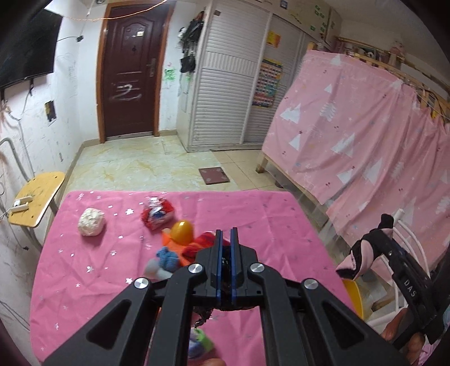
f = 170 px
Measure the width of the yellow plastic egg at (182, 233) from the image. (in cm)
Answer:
3.7 centimeters
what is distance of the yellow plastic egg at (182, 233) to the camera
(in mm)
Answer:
260 millimeters
